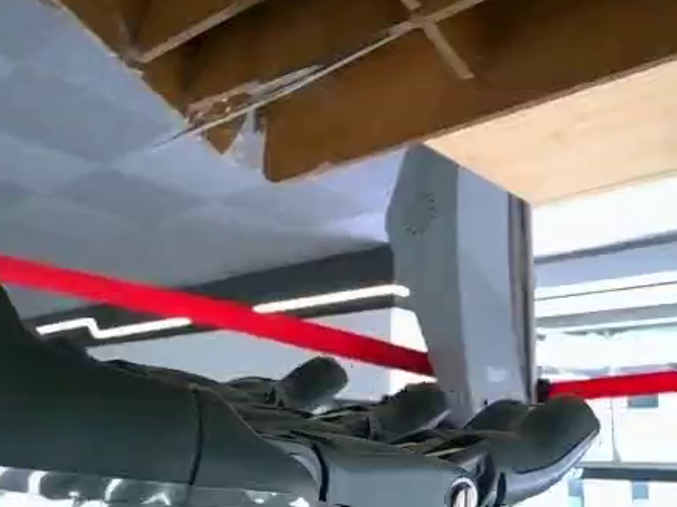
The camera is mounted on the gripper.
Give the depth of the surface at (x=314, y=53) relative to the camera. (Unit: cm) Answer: ~21.1 cm.
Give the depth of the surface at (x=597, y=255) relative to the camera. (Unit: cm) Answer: ~346.4 cm.
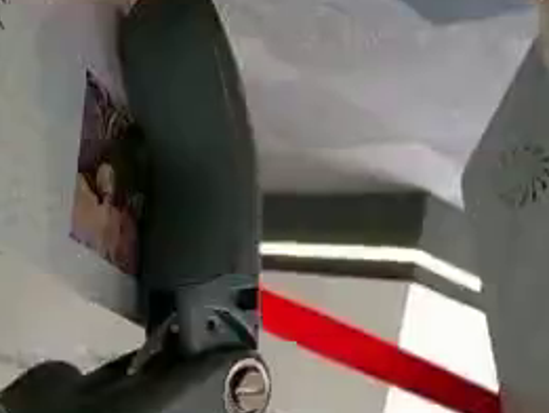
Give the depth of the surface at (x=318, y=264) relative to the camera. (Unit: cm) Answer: ~367.7 cm.
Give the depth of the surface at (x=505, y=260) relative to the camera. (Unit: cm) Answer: ~129.4 cm.
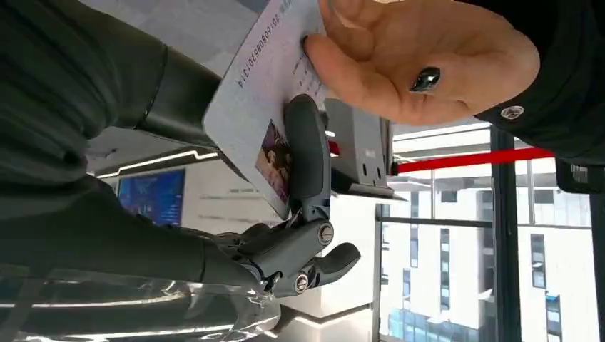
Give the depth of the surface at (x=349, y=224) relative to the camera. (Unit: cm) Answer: ~363.4 cm.
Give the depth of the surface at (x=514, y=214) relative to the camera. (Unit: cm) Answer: ~294.9 cm.
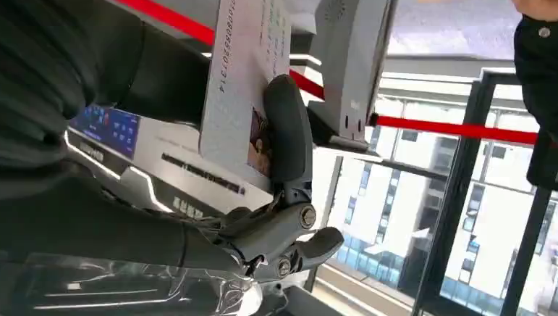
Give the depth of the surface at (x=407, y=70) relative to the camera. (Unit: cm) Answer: ~323.5 cm.
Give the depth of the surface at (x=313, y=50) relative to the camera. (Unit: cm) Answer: ~325.7 cm.
